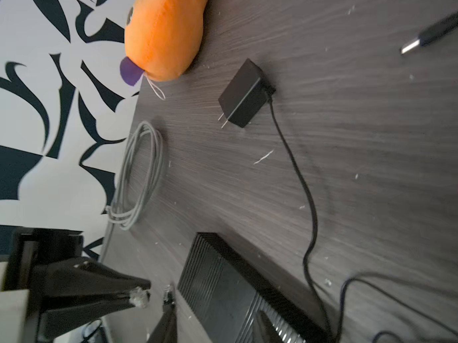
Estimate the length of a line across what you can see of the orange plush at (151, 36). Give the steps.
Physical size ≈ 10.2 cm
Opposite edges: (124, 33), (200, 43)
Apparent size = √((200 - 124)² + (43 - 33)²) = 77 px
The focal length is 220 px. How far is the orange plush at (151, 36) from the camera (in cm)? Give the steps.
Distance from the camera = focal length × physical size / apparent size = 220 × 10.2 / 77 = 29.1 cm
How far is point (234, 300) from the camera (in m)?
0.182
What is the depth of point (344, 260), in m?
0.150
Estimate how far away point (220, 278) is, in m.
0.198
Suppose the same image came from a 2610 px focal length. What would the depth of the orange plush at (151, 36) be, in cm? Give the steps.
Distance from the camera = focal length × physical size / apparent size = 2610 × 10.2 / 77 = 345.7 cm
